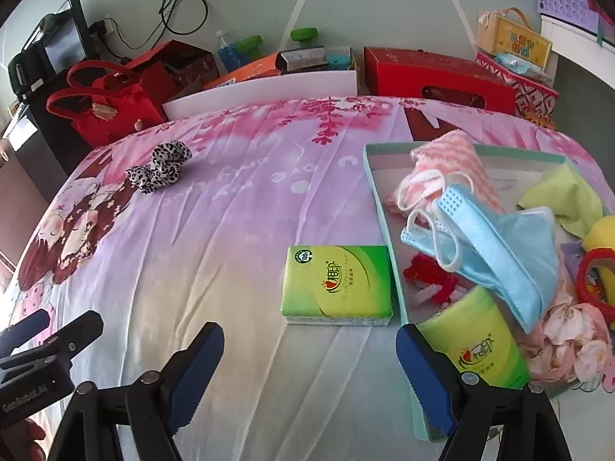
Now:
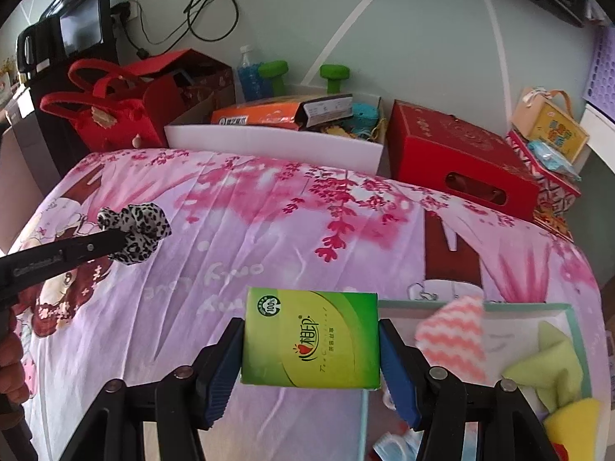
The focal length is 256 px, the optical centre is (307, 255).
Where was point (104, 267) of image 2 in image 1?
[123, 203]
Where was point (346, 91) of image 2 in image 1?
[317, 44]
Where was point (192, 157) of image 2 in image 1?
[192, 118]
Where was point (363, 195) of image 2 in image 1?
[346, 105]
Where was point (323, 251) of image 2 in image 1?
[318, 139]
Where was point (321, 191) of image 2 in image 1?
[309, 108]
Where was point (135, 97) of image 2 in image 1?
[132, 83]
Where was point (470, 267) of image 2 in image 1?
hidden
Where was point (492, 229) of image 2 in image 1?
[472, 115]
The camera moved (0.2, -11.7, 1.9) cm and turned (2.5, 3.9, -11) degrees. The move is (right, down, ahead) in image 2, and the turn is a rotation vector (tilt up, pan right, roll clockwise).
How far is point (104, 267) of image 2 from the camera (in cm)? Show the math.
Match in image 1: (123, 203)
Lens distortion: too large to triangulate
Depth ≈ 23.5 cm
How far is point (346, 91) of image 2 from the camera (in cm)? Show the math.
Match in image 1: (317, 44)
Lens distortion: too large to triangulate
Depth ≈ 55.4 cm
